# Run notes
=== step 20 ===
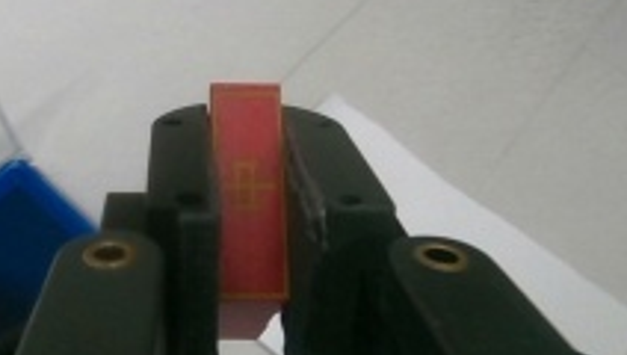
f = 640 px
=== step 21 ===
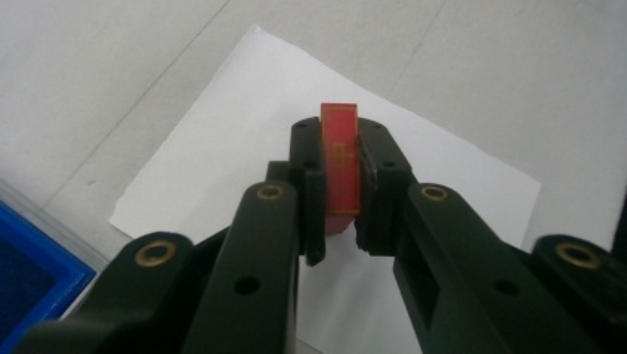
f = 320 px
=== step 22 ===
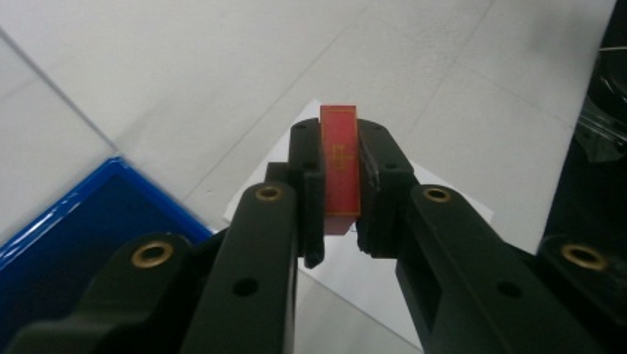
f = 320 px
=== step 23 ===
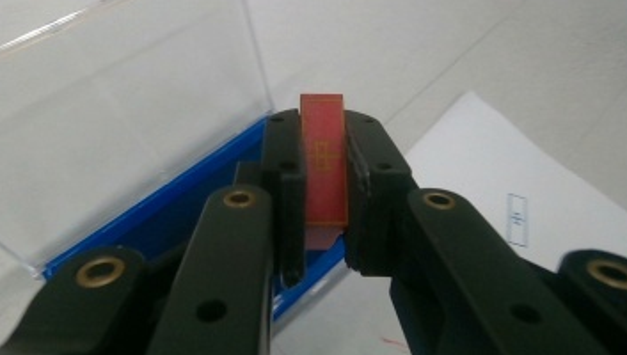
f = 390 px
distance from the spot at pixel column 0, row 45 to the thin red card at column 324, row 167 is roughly 239 mm
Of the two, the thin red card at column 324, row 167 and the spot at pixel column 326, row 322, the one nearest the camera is the thin red card at column 324, row 167.
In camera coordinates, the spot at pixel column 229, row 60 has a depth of 240 mm.
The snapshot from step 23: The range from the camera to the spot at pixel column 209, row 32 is 248 mm.
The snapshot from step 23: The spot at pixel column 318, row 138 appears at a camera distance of 109 mm.
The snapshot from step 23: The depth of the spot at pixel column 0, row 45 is 221 mm.
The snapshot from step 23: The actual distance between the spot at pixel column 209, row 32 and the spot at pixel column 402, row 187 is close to 208 mm.
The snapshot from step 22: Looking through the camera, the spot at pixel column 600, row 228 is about 217 mm away.
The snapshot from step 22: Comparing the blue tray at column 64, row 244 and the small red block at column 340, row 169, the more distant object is the blue tray.
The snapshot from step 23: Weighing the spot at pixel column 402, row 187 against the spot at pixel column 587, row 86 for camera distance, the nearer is the spot at pixel column 402, row 187.
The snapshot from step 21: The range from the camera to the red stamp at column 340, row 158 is 106 mm.
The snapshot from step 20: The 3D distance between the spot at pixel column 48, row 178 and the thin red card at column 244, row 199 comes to 150 mm.
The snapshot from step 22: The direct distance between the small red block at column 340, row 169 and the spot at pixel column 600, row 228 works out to 219 mm.
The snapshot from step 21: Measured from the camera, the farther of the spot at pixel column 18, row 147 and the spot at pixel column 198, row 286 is the spot at pixel column 18, row 147.
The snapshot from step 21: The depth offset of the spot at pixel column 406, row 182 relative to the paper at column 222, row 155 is -44 mm.
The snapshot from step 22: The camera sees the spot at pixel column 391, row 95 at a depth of 245 mm.
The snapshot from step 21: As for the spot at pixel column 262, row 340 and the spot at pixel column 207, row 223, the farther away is the spot at pixel column 207, row 223.
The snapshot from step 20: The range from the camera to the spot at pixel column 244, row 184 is 106 mm.
